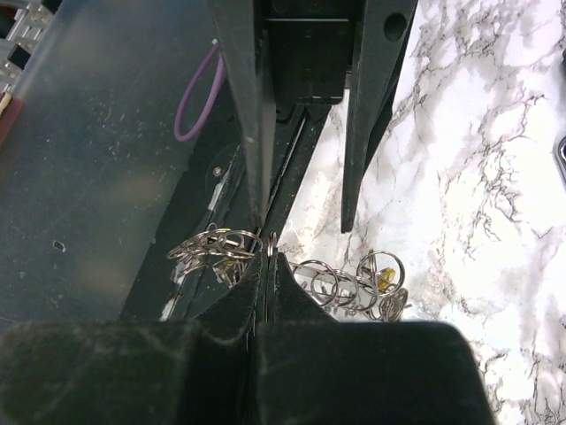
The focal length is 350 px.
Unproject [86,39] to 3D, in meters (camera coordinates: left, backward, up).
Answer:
(0.332, -0.571, 0.291)

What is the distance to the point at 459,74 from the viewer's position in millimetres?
402

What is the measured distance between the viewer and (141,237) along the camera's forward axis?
1.450 feet

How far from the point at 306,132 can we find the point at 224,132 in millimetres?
109

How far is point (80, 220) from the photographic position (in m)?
0.472

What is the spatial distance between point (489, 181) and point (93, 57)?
1.974ft

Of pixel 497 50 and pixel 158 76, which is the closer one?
pixel 497 50

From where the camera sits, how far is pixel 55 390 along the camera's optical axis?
31mm

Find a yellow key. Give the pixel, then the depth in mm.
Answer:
(386, 280), 358 mm

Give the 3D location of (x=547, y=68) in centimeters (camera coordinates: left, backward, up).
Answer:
(-29.0, -38.0, 16.1)

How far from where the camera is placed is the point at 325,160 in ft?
1.353

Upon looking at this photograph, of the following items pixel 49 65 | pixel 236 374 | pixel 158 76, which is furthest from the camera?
pixel 49 65

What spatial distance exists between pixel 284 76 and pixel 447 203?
262 millimetres

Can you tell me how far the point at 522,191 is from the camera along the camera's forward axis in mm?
352

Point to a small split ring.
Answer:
(271,242)

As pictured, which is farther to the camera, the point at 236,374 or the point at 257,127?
the point at 257,127

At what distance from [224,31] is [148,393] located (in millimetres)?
134

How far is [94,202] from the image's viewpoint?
475mm

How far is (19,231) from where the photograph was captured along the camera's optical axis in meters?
0.492
